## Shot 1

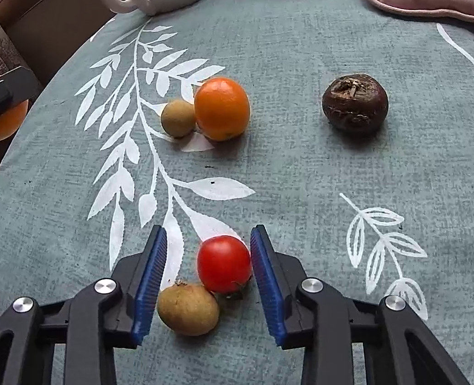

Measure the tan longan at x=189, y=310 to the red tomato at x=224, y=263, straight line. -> 2.5 centimetres.
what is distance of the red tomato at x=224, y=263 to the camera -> 11.9 centimetres.
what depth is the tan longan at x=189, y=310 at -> 11.3 centimetres.
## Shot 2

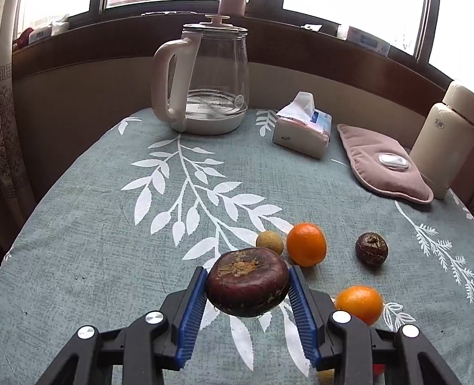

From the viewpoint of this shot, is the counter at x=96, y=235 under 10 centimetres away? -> No.
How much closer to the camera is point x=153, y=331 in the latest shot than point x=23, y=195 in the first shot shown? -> 15.1 centimetres.
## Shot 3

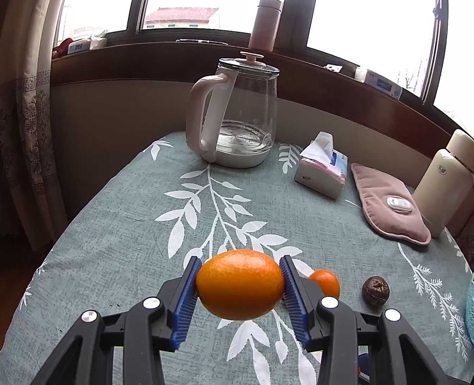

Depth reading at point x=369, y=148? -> 54.0 centimetres.
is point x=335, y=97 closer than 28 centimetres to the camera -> No.
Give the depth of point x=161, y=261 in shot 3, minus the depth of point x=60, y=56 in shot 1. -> -48.4 centimetres.
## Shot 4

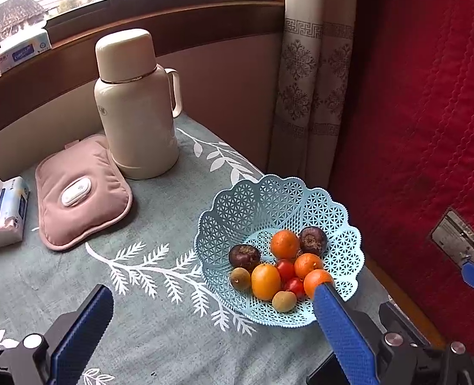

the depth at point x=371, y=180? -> 99.0 centimetres.
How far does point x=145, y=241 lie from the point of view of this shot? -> 35.5 centimetres.
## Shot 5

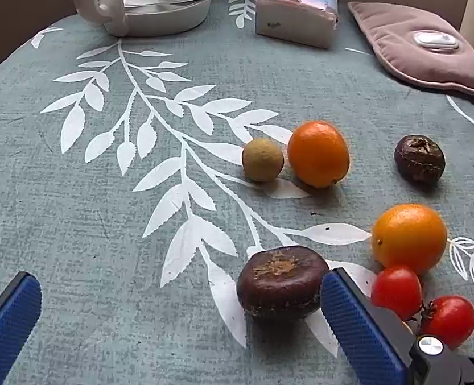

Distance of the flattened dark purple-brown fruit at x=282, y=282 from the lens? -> 13.6 centimetres.
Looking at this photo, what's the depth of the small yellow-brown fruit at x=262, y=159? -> 20.6 centimetres.
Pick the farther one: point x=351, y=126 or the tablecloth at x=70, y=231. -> Point x=351, y=126.
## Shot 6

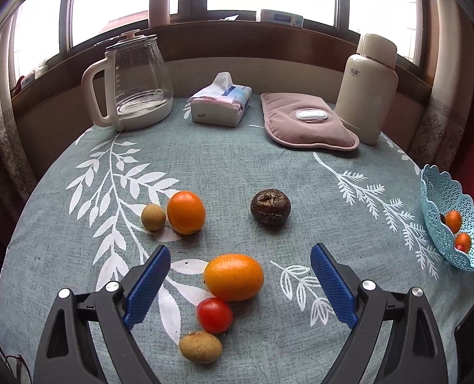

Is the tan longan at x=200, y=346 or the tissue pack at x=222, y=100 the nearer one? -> The tan longan.
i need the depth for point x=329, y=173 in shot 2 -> 34.2 centimetres.
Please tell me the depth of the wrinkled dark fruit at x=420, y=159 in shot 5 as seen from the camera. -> 21.5 centimetres.
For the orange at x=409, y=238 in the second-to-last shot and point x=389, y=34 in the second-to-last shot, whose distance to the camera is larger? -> Point x=389, y=34 in the second-to-last shot.
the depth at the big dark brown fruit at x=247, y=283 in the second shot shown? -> 9.5 centimetres.
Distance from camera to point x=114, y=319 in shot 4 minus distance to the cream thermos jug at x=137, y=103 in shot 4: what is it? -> -7.0 centimetres.
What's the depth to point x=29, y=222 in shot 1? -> 19.8 centimetres.
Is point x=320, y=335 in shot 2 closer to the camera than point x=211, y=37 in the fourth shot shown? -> Yes.
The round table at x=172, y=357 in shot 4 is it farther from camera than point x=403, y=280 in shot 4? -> No.
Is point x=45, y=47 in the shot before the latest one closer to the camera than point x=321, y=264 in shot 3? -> No.
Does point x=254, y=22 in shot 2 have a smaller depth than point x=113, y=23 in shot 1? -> No.
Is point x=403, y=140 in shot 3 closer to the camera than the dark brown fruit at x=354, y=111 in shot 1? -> No.
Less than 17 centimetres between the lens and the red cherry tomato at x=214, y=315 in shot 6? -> Yes.
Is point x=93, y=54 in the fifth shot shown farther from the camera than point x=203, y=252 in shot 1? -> Yes.
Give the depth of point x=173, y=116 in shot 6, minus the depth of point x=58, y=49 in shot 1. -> -29.3 centimetres.
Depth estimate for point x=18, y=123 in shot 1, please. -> 11.3 centimetres.
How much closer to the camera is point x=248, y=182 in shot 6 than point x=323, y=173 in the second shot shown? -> 10.4 centimetres.
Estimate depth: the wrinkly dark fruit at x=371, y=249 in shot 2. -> 21.2 centimetres.
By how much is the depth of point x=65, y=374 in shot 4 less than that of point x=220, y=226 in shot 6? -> 13.2 centimetres.
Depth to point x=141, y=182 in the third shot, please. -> 29.5 centimetres.
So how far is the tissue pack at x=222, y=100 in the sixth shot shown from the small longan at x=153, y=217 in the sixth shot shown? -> 23.7 centimetres.
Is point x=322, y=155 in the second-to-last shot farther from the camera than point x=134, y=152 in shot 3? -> No.
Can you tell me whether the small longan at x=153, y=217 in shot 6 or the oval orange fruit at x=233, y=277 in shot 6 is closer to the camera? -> The oval orange fruit.
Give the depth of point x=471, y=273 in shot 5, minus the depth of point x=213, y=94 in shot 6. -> -14.8 centimetres.
